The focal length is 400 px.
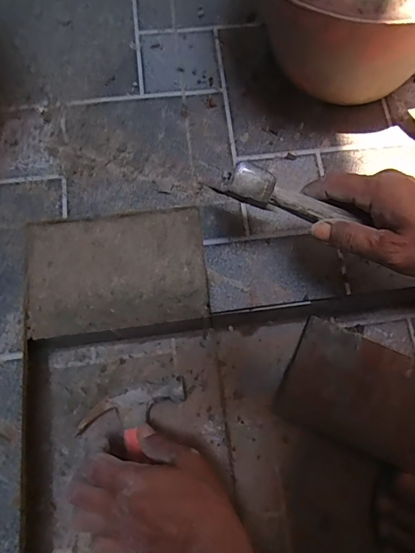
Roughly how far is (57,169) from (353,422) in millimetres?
457

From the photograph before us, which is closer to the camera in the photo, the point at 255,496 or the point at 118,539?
the point at 118,539

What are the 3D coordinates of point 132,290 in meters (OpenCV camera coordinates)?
(-0.083, 0.016, 0.451)

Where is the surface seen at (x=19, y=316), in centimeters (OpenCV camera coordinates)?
(-19.8, 4.2, 43.4)

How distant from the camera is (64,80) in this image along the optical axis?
1.710 feet

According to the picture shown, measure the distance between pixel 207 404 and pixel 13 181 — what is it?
34.9 centimetres

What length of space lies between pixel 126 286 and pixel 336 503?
0.340m

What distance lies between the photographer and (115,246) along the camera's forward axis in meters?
0.466

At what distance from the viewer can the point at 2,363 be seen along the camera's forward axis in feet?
1.374

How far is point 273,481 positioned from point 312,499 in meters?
0.048

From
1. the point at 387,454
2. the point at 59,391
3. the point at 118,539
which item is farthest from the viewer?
the point at 59,391

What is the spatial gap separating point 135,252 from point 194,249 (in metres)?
0.068

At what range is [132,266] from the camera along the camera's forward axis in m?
0.459

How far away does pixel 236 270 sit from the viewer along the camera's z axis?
17.43 inches

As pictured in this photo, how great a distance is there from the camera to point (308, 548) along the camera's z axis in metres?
0.433

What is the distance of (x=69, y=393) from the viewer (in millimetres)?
487

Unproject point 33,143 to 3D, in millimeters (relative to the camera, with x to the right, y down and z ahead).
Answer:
(-209, -160, 495)

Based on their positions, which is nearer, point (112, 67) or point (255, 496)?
point (255, 496)

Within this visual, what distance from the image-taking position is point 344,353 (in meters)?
0.477

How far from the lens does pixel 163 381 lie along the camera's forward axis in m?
0.488

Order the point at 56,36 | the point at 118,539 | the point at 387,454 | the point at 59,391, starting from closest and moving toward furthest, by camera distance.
the point at 118,539, the point at 387,454, the point at 59,391, the point at 56,36

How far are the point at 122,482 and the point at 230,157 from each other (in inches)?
14.31

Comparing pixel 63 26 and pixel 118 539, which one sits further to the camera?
pixel 63 26
